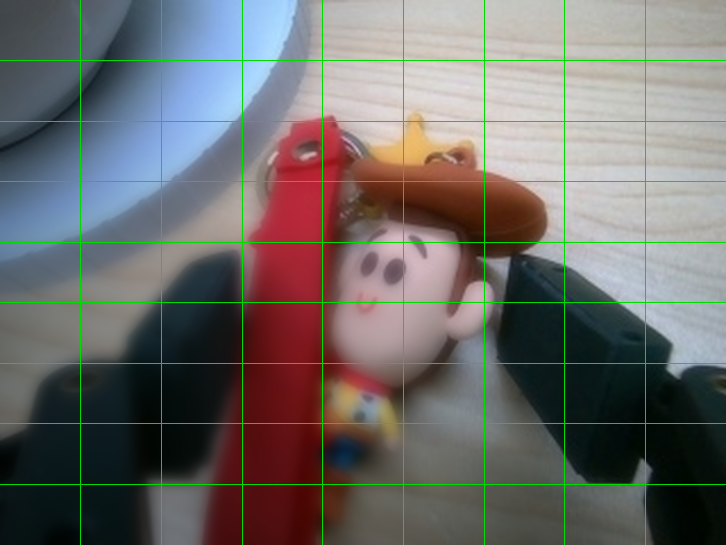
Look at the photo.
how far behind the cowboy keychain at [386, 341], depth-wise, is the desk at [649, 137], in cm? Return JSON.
{"result_cm": 3.7}
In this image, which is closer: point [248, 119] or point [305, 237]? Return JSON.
{"result": "point [305, 237]"}
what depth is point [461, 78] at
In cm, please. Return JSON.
{"result_cm": 14.3}
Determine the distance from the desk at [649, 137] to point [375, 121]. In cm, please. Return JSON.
{"result_cm": 7.1}
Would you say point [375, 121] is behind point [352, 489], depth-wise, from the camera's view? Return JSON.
{"result": true}
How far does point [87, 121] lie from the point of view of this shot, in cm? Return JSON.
{"result_cm": 13.3}
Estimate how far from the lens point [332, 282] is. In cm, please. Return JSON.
{"result_cm": 11.2}
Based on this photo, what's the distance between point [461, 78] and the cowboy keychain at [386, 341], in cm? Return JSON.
{"result_cm": 8.9}
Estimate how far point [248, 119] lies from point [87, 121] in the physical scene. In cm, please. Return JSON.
{"result_cm": 4.7}
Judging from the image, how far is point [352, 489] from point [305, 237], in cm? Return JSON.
{"result_cm": 5.2}
